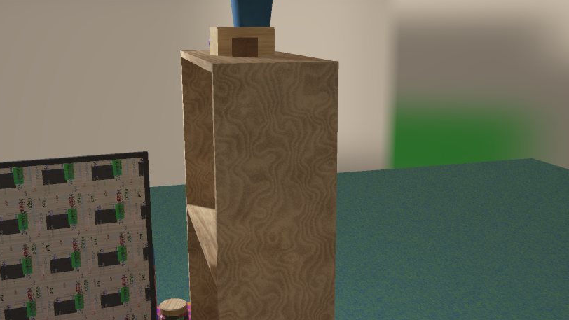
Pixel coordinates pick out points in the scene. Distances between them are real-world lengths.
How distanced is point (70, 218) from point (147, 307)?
0.216 meters

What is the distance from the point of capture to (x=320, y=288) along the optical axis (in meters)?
0.936

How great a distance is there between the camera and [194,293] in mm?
1345

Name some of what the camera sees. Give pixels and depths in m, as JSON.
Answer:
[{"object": "jar", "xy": [174, 312], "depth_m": 1.304}, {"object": "block", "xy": [244, 47], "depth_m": 0.980}]

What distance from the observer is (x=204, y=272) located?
1341 mm

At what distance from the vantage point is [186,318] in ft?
4.345

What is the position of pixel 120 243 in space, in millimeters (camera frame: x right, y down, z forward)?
(-284, 144, 1076)

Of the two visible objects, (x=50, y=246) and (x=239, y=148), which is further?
(x=50, y=246)

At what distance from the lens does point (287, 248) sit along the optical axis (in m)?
0.909

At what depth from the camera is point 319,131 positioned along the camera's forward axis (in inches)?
34.81

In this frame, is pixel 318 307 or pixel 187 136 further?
pixel 187 136

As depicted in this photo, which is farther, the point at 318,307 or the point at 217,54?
the point at 217,54

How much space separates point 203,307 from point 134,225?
0.358 metres

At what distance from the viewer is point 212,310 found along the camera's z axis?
4.476 ft

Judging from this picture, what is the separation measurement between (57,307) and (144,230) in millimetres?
192

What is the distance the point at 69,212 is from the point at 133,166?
12.8 cm

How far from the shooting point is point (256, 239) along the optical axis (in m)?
0.894

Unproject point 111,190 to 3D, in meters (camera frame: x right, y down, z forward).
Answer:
(-0.293, 0.052, 1.052)
